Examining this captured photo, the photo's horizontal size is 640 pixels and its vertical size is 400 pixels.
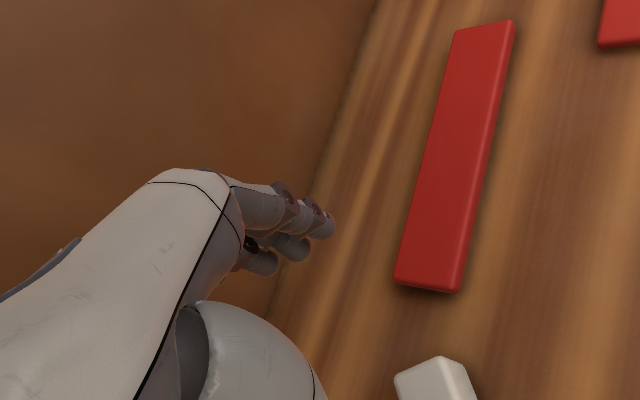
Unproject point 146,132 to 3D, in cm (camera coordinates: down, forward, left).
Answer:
(-3.7, 26.7, 9.6)

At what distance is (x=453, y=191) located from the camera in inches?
11.13

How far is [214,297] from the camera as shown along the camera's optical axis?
31.0cm

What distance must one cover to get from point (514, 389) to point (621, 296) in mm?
66

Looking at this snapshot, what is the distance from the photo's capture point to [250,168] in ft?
1.064

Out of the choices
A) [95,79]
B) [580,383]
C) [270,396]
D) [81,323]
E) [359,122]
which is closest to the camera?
[81,323]

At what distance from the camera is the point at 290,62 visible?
34.5 centimetres

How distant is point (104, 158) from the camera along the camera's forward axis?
25.1 cm

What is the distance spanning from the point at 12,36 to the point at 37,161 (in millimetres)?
57

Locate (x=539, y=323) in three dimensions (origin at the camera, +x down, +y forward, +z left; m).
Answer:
(0.061, 0.238, -0.108)

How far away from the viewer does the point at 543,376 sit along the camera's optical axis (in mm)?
228

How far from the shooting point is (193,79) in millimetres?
287

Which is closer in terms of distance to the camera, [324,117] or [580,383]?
[580,383]

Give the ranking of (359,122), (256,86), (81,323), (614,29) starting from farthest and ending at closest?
(359,122) → (256,86) → (614,29) → (81,323)

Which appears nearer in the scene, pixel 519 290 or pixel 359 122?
pixel 519 290

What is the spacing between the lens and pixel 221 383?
0.092 metres

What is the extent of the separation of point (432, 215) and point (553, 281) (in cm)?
7.4

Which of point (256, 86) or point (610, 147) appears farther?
point (256, 86)

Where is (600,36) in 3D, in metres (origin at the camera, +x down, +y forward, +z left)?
(-0.092, 0.270, -0.157)

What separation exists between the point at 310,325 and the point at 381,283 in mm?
58

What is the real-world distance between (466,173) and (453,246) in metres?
0.045

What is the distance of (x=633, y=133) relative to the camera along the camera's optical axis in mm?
247

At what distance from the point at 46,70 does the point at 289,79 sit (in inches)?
6.33
